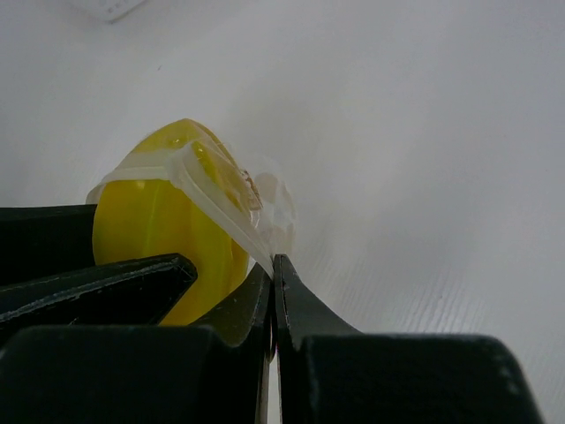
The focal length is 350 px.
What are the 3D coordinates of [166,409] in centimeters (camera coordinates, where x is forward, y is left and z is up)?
(2.9, 1.0, -1.7)

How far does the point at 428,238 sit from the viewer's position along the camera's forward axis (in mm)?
281

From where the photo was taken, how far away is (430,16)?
312mm

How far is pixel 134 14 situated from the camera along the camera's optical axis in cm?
37.2

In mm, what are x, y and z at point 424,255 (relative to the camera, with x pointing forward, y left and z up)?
(279, -115, -33)

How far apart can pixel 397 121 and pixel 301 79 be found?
0.10 meters

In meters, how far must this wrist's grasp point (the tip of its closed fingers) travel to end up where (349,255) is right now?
0.15

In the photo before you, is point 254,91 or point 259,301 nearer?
point 259,301

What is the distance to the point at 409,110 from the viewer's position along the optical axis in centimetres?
30.1

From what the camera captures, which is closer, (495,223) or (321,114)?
(495,223)

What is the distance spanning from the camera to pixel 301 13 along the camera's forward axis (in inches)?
13.23

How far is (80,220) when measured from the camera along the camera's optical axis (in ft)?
0.44

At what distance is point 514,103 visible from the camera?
0.939 ft

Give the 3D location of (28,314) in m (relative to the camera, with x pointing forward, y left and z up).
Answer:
(0.086, 0.064, -0.025)

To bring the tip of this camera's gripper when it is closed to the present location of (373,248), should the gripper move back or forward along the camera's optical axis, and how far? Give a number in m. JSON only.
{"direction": "forward", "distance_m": 0.138}

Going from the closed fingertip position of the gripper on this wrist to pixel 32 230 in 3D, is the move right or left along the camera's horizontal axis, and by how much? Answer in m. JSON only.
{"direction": "left", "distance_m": 0.088}

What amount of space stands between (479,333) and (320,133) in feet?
0.68

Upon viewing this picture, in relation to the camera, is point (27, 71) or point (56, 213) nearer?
point (56, 213)

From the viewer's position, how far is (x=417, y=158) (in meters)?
0.29

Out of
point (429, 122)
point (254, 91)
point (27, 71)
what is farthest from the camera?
point (27, 71)

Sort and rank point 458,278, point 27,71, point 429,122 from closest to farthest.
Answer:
point 458,278 → point 429,122 → point 27,71

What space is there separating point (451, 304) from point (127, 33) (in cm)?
41.4

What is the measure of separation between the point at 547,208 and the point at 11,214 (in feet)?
1.11

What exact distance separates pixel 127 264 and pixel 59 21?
421 millimetres

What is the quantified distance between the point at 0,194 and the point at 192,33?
0.27 m

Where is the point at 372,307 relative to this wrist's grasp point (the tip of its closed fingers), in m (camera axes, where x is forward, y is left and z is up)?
(0.131, -0.077, -0.055)

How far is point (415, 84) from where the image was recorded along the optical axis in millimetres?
304
